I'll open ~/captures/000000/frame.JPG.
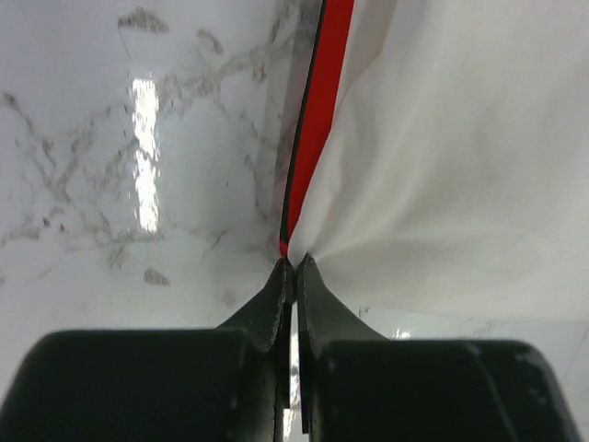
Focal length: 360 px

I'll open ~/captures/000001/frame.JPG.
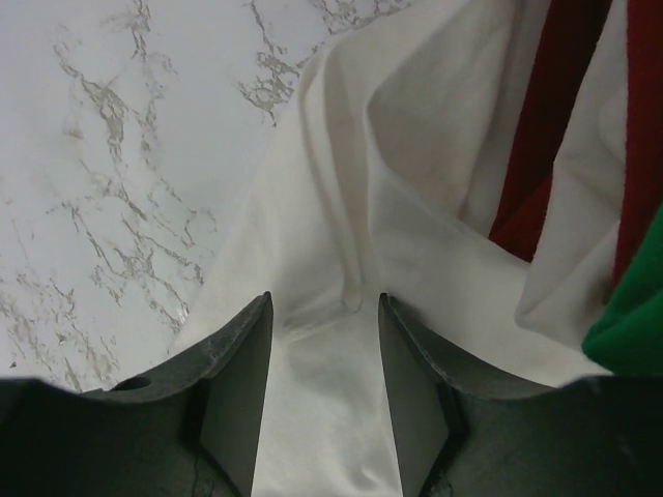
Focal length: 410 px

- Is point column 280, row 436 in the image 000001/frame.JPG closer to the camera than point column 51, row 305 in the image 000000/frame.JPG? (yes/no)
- No
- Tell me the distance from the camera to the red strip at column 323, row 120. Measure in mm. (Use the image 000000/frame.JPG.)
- ~130 millimetres
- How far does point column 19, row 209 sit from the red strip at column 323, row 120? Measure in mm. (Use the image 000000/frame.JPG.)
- ~112 millimetres
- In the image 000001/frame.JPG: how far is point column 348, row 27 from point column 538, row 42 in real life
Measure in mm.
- ~62 millimetres
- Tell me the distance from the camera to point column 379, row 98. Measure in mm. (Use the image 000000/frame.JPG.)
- ~131 millimetres
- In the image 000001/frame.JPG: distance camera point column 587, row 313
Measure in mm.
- ~89 millimetres
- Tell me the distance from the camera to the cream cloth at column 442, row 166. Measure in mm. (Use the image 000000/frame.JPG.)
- ~146 millimetres
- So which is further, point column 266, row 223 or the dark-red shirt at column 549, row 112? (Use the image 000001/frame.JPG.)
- Point column 266, row 223
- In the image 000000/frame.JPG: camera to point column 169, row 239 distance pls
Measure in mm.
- ~140 millimetres
